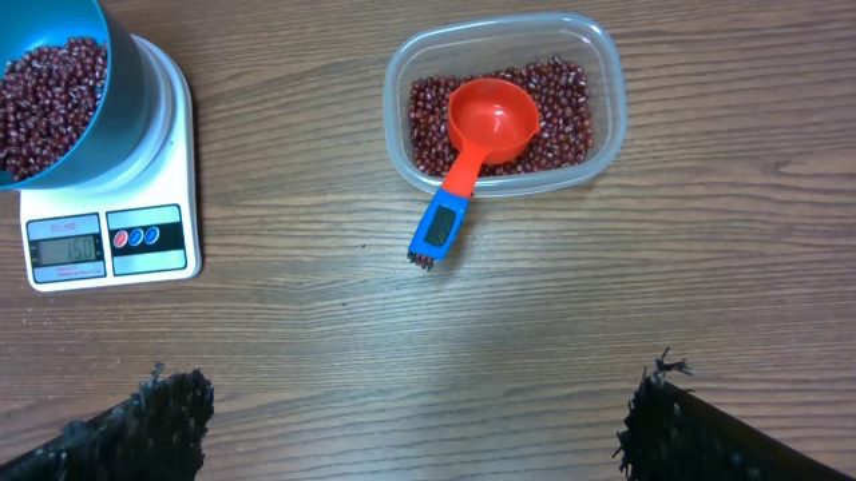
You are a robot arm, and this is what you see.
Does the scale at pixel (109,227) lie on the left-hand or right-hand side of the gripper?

Going by the photo, left.

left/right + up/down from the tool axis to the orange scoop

Move 1.9 inches to the right and 1.0 inches up to align with the orange scoop.

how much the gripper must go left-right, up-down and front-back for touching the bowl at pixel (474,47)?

Approximately 1.3 inches to the right, 2.6 inches up and 10.5 inches forward.

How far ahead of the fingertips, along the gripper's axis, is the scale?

About 10.4 inches along the axis.

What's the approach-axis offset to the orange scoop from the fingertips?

The orange scoop: 10.7 inches.

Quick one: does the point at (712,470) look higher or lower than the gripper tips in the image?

The point at (712,470) is lower in the image.

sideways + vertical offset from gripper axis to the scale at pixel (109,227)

To line the gripper up with the scale at pixel (109,227) in its own frame, it should move 10.7 inches to the left and 2.9 inches down.

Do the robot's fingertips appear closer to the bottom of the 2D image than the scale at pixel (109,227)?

Yes.

